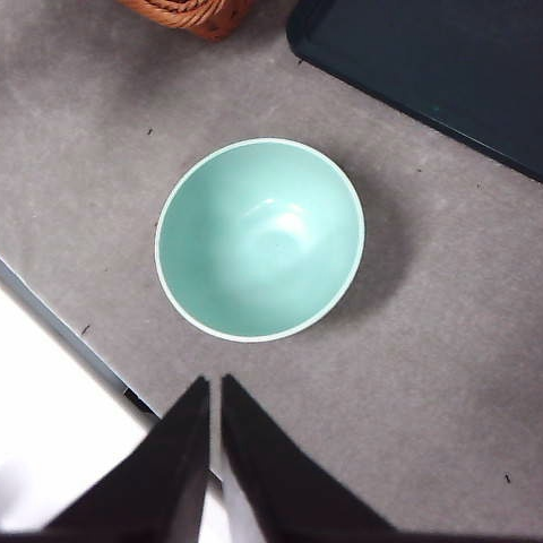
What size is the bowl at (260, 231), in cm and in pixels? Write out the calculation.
Real size: about 12.4 cm
Edge pixels: (155, 239), (363, 239)
Size in the image = 363 - 155 = 208 px
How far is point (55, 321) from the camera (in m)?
0.378
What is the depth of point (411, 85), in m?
0.331
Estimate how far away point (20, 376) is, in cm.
37.3
